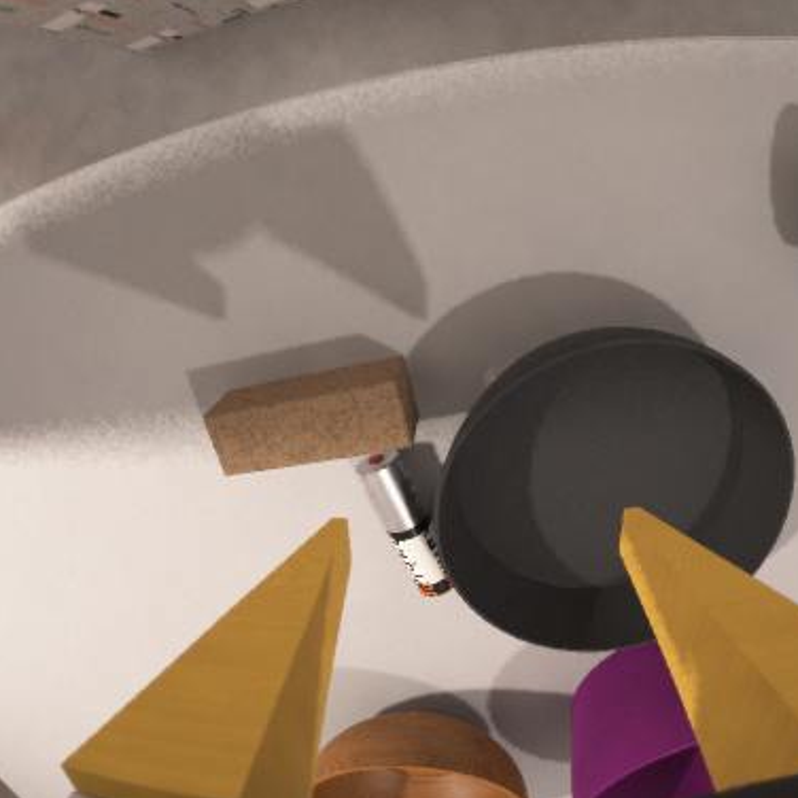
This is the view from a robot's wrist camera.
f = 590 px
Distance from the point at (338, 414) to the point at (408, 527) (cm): 5.8 centimeters
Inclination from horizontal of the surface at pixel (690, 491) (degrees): 0 deg
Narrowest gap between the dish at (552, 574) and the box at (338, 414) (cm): 1.2 centimeters
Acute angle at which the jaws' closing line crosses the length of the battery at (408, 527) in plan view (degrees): 70 deg
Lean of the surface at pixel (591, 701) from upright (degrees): 6 deg
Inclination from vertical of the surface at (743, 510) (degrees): 13 deg
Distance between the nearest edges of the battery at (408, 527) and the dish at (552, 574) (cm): 0.9 centimeters
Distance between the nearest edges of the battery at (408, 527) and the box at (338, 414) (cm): 1.0 centimeters
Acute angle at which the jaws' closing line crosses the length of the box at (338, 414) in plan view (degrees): 11 deg
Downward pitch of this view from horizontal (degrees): 66 deg
